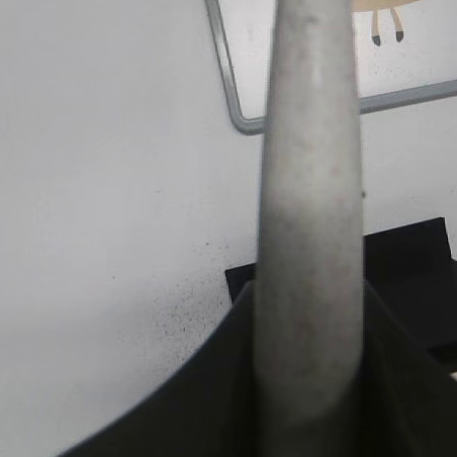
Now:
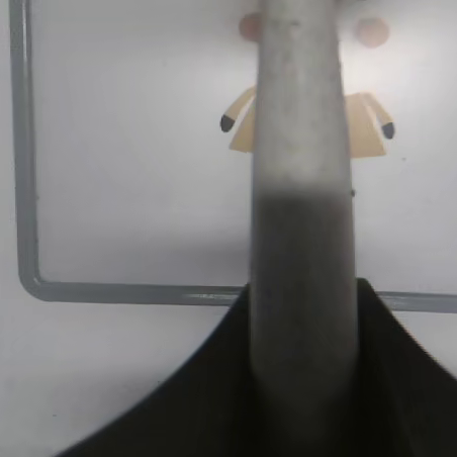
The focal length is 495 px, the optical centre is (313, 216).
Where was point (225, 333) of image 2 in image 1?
on the gripper
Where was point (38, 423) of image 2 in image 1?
[249, 217]
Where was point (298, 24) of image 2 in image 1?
moved
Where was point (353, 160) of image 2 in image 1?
[412, 4]
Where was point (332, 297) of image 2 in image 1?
moved
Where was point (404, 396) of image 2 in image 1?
on the gripper
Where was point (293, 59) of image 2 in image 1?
moved
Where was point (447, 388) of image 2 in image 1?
on the gripper
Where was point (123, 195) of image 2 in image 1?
hidden
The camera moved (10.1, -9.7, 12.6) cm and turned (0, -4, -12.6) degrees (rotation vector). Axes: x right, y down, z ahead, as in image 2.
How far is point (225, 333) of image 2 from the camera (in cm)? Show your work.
In image 1: it moves with the camera, so can't triangulate
Depth by eye ~ 9.2 cm
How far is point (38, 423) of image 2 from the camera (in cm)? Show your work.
In image 1: (249, 217)
Lens distortion: small
Corrected for the turn = (249, 217) rotated by (0, 4, 12.6) degrees = (285, 207)
Shift in x = 285 - 38 = 247 px
Pixels from centre = 285 - 313 = -28 px
Depth = (focal length * move right - pixels from centre * move ahead) / shift = (495 * 10.1 - (-28) * 12.6) / 247 = (4999.5 - (-352.8)) / 247 = 5352.3 / 247 = 21.7 cm
